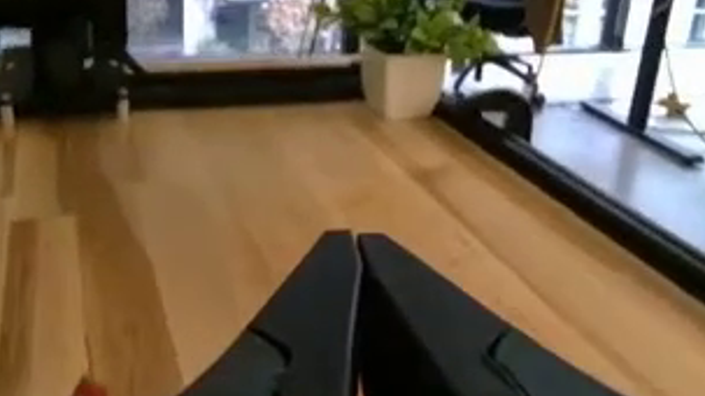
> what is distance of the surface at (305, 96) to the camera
81.5 cm
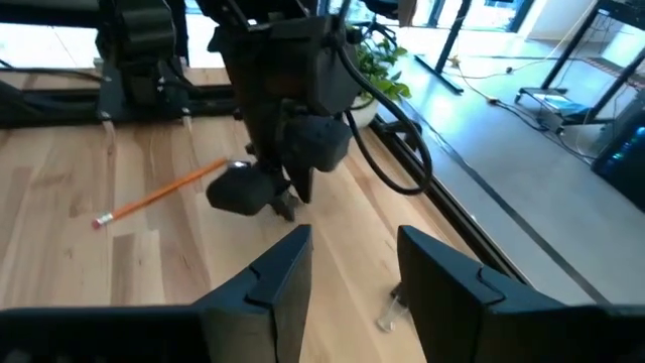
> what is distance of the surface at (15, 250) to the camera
32.0 cm
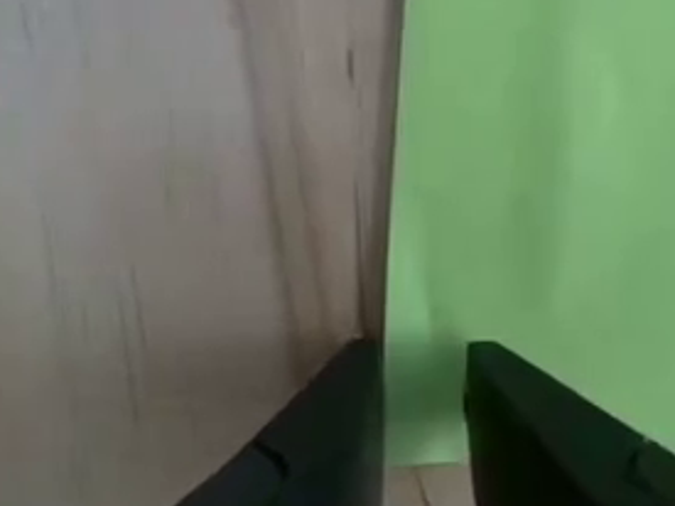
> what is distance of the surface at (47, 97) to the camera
9.7 cm
